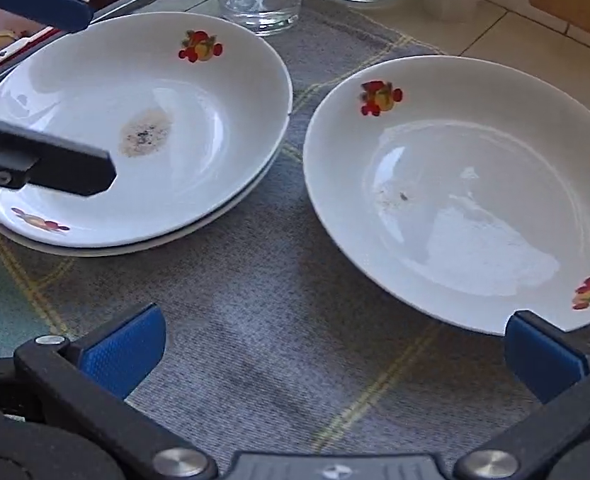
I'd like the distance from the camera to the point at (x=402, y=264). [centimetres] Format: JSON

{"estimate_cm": 23.6}

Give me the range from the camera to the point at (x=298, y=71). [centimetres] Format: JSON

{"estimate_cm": 34.3}

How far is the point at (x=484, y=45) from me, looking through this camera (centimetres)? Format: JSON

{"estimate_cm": 37.6}

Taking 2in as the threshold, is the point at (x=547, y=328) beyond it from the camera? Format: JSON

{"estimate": true}

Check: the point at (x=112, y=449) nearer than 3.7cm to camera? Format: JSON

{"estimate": false}

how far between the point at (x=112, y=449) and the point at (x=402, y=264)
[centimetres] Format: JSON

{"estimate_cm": 19.0}

